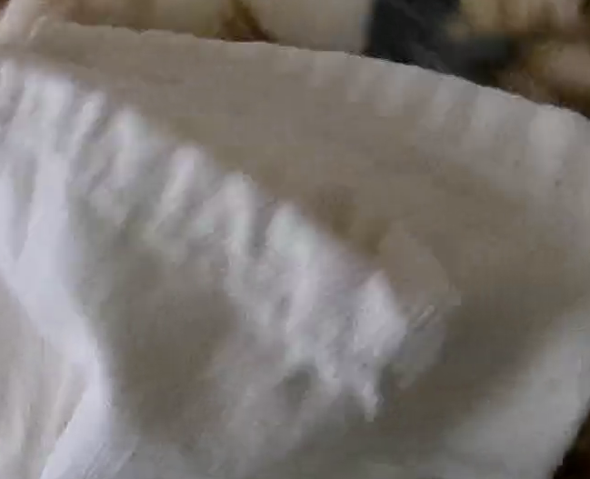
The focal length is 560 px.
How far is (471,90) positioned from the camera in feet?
0.283

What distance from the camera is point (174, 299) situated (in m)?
0.092

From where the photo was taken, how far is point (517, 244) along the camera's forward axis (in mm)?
79

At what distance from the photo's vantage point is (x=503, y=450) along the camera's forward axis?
0.087 m

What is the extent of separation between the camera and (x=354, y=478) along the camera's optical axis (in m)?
0.100

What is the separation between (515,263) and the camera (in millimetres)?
78

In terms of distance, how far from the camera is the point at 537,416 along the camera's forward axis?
8.2 cm

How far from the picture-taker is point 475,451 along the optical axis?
89 millimetres

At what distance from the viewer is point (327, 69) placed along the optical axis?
0.096 m

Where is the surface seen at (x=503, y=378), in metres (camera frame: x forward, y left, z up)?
(0.083, -0.034, -0.021)
